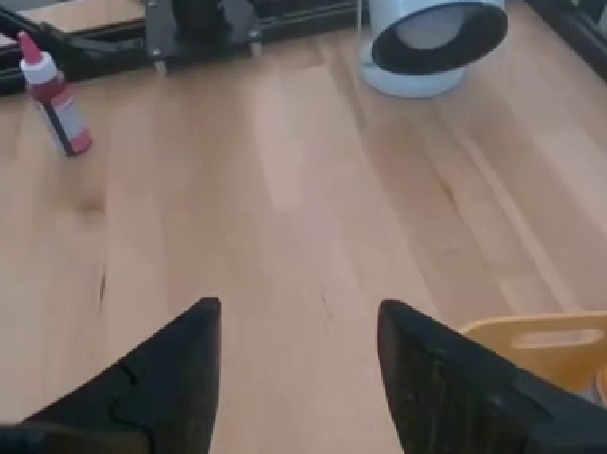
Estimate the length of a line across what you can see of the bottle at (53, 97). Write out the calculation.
Physical span ≈ 11.7 cm
Edge pixels: (19, 34), (84, 152)
Span in the image = √((84 - 19)² + (152 - 34)²) = 135 px
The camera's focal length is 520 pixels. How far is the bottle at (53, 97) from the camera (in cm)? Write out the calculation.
Depth = focal length × physical span / span in the image = 520 × 11.7 / 135 = 45.1 cm
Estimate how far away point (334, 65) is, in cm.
54.3
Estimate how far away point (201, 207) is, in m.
0.444
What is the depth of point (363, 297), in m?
0.372
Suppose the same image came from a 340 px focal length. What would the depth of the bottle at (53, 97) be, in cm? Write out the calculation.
Depth = focal length × physical span / span in the image = 340 × 11.7 / 135 = 29.5 cm
